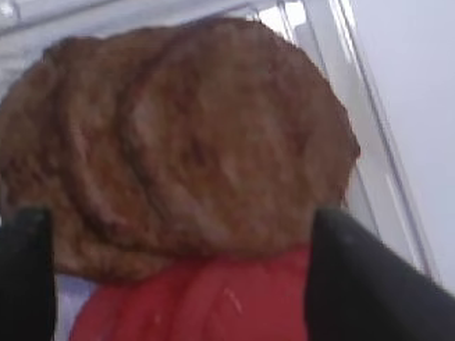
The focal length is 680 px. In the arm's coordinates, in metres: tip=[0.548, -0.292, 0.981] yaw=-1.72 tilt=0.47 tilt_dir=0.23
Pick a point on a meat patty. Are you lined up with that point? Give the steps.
Meat patty: pixel (237, 132)
Going straight down, the gripper lands at: (238, 213)
Gap right in the image ≈ -0.001 m
Gap up in the image ≈ 0.027 m
Image right, in the arm's axes = (cos(yaw), sin(yaw)) = (cos(-1.72), sin(-1.72)) = (-0.149, -0.989)
Image up, in the arm's axes = (-sin(yaw), cos(yaw)) = (0.989, -0.149)
Move = gap right * image right + gap up * image up = -0.001 * (-0.149, -0.989) + 0.027 * (0.989, -0.149) = (0.027, -0.003) m
Target = tip + move = (0.548, -0.292) + (0.027, -0.003) = (0.575, -0.295) m
Length of the move = sqrt(0.027^2 + (-0.003)^2) = 0.027 m
Lined up (within 0.02 m)? 0.027 >= 0.02, so no
